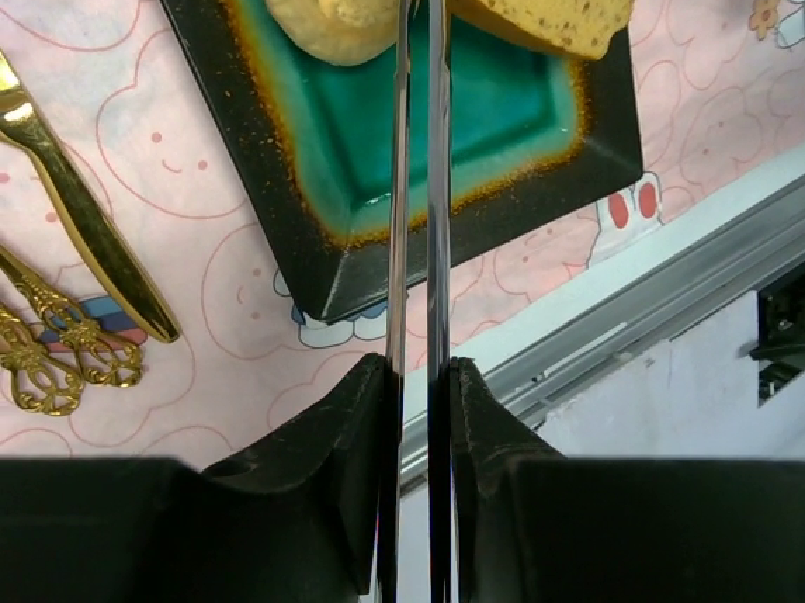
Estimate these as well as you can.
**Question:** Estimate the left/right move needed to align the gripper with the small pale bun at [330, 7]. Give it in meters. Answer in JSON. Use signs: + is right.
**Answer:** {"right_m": -0.035}

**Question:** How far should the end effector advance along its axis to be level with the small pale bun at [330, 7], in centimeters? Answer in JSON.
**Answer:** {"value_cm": 12.7}

